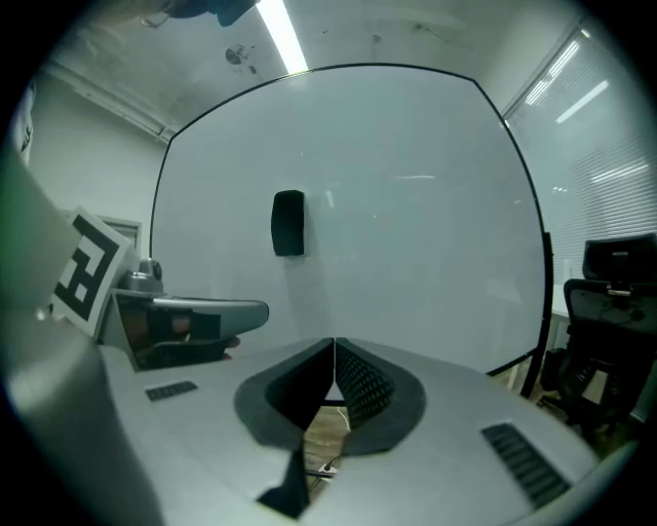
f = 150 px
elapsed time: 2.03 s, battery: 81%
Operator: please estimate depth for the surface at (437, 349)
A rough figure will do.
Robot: 24 centimeters
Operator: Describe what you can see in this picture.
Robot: A fisheye view shows a large whiteboard with a dark rounded rectangular object on it, your gripper's fingers in the foreground, a black-and-white marker on the left and a black office chair on the right.
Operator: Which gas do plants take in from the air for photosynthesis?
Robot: Plants take in carbon dioxide for photosynthesis.
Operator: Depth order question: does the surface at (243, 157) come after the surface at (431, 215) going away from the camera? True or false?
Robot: true
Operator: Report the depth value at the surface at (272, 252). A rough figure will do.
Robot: 28 centimeters
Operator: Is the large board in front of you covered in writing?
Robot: No, it looks blank.
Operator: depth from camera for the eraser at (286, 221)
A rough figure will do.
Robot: 24 centimeters
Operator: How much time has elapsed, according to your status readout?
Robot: The elapsed time is 2.03 s.
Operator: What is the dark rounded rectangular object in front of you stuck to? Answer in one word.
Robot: Whiteboard
